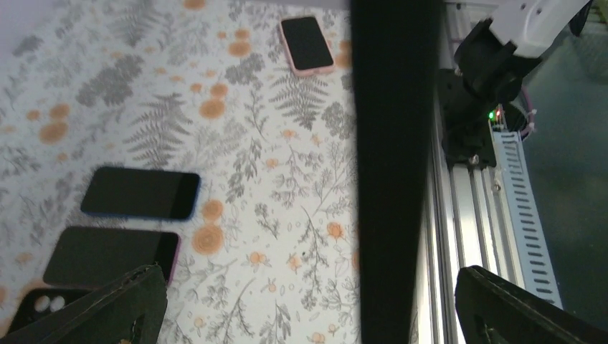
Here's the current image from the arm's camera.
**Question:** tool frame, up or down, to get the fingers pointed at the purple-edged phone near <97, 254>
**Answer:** down

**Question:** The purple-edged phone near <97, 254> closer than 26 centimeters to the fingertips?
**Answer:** no

